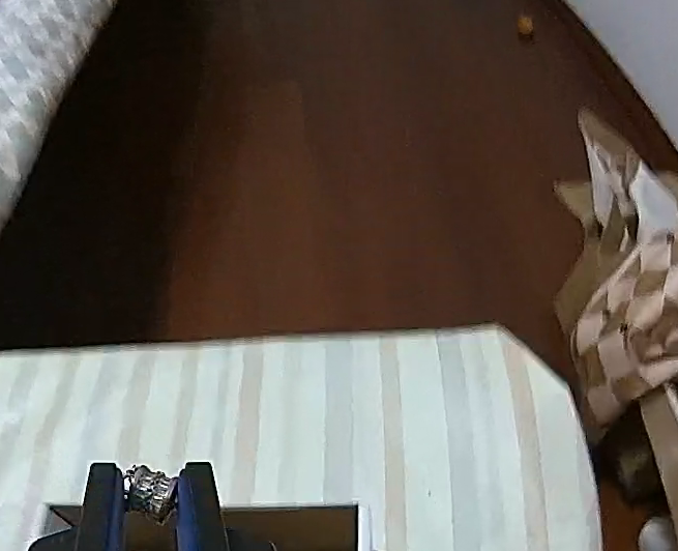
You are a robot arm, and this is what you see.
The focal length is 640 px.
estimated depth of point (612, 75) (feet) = 4.4
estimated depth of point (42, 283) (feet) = 3.8
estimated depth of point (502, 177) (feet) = 4.0
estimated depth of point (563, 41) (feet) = 5.1
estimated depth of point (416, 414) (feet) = 1.3
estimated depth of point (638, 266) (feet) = 2.3
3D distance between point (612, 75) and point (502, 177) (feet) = 1.5
